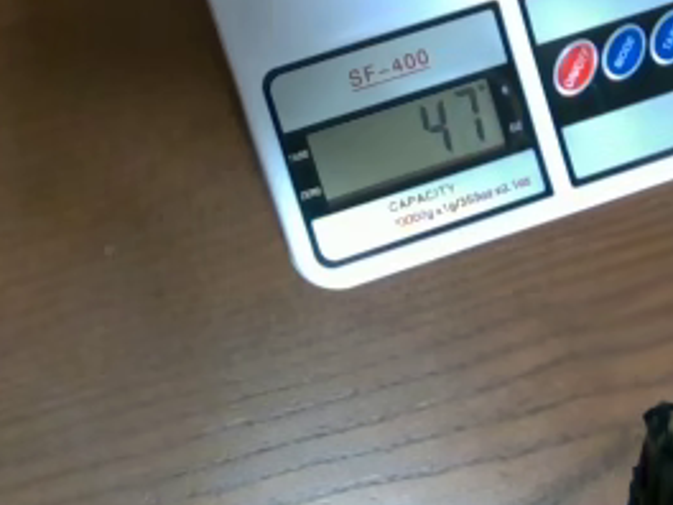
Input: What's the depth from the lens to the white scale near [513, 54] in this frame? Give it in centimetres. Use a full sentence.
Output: The distance from the camera to the white scale near [513, 54] is 22.4 centimetres.
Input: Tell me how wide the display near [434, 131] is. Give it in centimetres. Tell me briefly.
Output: The display near [434, 131] has a width of 2.0 centimetres.
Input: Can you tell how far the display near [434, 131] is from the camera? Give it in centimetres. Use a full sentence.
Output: From the lens, the display near [434, 131] is about 22.3 centimetres away.
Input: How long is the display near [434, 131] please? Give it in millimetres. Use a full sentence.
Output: Measured along its longest side, the display near [434, 131] is about 51 millimetres.
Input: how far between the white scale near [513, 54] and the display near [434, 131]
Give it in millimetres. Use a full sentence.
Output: The straight-line distance between the white scale near [513, 54] and the display near [434, 131] is 30 millimetres.
